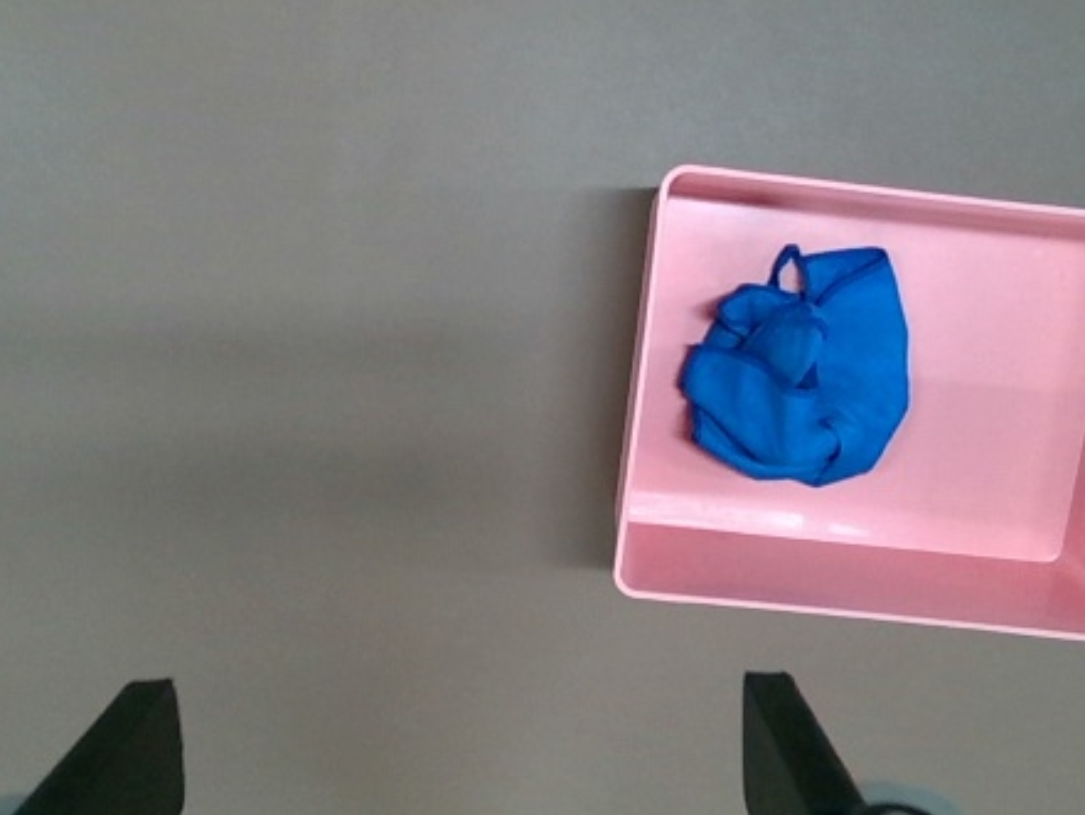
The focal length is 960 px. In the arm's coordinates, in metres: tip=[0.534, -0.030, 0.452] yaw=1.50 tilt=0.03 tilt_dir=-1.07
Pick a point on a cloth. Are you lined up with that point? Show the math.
Cloth: at (795, 380)
Spot straight below the gripper: (520, 343)
Error right in the picture ≈ 0.167 m
Error up in the picture ≈ -0.019 m
Picture right, in the arm's axes = (cos(yaw), sin(yaw)) = (cos(1.50), sin(1.50)) = (0.071, 0.997)
Picture up, in the arm's axes = (-sin(yaw), cos(yaw)) = (-0.997, 0.071)
Move = error right × picture right + error up × picture up = 0.167 × (0.071, 0.997) + (-0.019) × (-0.997, 0.071) = (0.031, 0.165) m
New position = tip + move = (0.534, -0.030) + (0.031, 0.165) = (0.565, 0.135) m
Length of the move = √(0.031² + 0.165²) = 0.168 m
Lined up (within 0.02 m)? 0.168 ≥ 0.02, so no
